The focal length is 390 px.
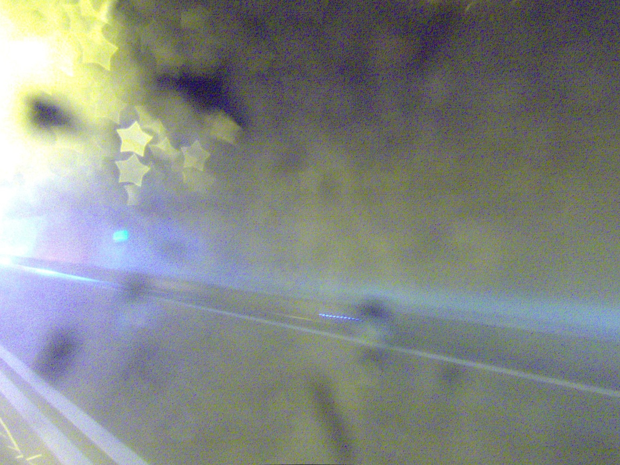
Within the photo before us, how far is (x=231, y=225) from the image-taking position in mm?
10180

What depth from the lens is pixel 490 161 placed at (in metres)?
5.84

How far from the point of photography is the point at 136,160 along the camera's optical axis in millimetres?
13093

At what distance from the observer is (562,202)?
17.4ft

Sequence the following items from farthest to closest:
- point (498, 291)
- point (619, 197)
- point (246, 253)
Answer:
point (246, 253)
point (498, 291)
point (619, 197)

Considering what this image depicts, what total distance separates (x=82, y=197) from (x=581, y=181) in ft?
60.3

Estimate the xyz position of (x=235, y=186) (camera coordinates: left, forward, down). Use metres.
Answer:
(1.93, 9.96, -1.16)

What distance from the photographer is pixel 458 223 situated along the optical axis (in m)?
6.22

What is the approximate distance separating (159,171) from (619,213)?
11578mm

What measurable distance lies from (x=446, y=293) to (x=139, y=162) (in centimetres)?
1093

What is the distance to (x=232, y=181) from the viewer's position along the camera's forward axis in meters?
9.97

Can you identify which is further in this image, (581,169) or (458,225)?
(458,225)

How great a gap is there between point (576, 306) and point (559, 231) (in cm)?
98

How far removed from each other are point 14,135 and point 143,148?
516 centimetres

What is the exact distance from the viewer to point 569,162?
520cm

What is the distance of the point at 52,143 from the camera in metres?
14.1

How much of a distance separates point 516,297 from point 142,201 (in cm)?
1201

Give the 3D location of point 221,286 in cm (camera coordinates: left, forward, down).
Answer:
(231, 1011, 136)

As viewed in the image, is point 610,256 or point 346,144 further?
point 346,144

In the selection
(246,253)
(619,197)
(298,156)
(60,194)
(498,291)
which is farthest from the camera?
(60,194)

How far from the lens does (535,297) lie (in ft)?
17.7

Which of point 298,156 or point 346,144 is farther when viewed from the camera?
point 298,156

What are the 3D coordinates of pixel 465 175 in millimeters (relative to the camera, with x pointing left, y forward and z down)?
(-2460, 6099, -869)
